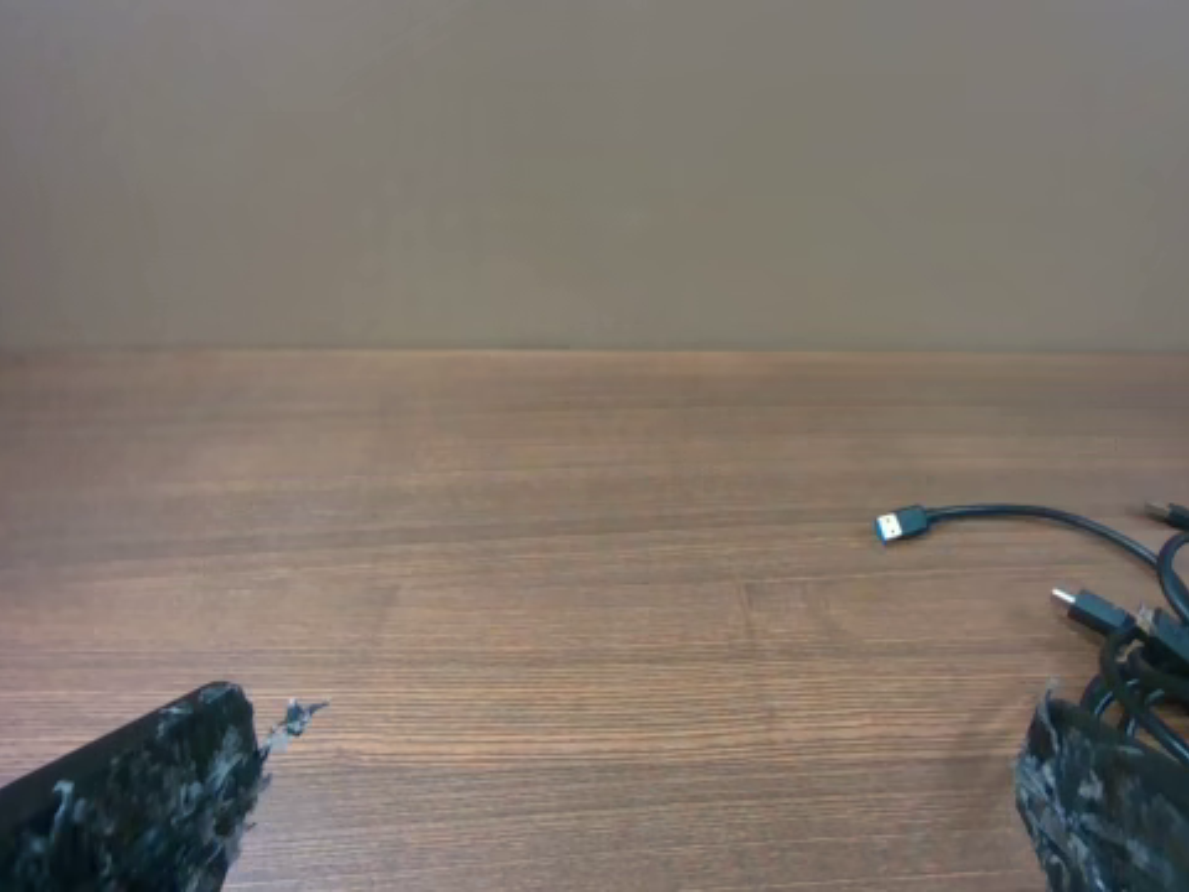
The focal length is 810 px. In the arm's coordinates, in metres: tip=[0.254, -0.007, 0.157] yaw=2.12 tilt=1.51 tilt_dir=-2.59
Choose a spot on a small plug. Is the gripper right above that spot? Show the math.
Small plug: pixel (1098, 615)
Going straight down, the gripper lands: below the image
Gap right in the image ≈ 0.203 m
Gap up in the image ≈ 0.210 m
Image right, in the arm's axes = (cos(yaw), sin(yaw)) = (cos(2.12), sin(2.12)) = (-0.522, 0.853)
Image up, in the arm's axes = (-sin(yaw), cos(yaw)) = (-0.853, -0.522)
Move = gap right × image right + gap up × image up = 0.203 × (-0.522, 0.853) + 0.210 × (-0.853, -0.522) = (-0.285, 0.064) m
Goal = tip + move = (0.254, -0.007) + (-0.285, 0.064) = (-0.031, 0.057) m
Length of the move = √((-0.285)² + 0.064²) = 0.292 m
Lined up (within 0.02 m)? 0.292 ≥ 0.02, so no
